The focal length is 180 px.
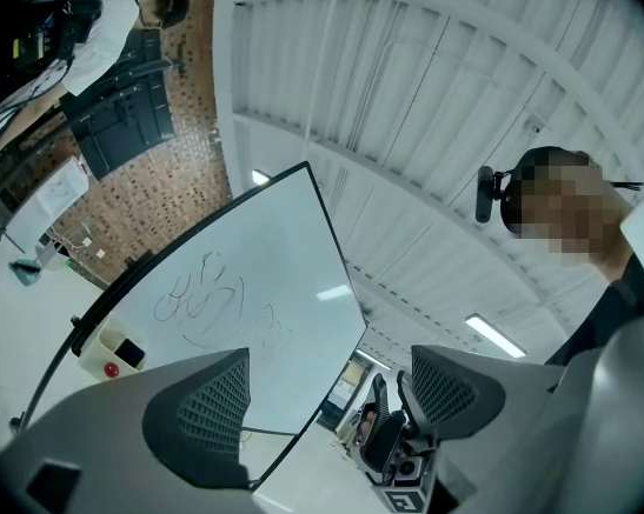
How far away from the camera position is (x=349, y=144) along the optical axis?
1657 mm

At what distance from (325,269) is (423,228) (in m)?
1.516

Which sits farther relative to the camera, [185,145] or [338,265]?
[185,145]

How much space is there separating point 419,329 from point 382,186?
2629 mm

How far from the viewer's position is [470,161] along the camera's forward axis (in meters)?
1.102

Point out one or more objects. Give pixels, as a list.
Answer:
- eraser (132, 352)

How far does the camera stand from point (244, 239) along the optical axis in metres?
0.508

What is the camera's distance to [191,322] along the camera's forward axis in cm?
41.1

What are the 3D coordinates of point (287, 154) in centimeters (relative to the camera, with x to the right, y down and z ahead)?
(-45.7, -133.8, 213.4)

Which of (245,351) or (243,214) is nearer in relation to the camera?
(245,351)

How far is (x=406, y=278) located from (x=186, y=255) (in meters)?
2.611

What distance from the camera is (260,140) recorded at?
2207 mm

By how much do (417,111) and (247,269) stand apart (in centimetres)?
169.7

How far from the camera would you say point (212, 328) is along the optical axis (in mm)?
457

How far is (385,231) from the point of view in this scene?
2.138m

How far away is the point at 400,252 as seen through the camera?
220.4 centimetres

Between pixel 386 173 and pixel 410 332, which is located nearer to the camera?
pixel 386 173

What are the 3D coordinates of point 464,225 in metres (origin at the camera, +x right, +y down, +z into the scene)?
(1.351, -0.311, 1.389)
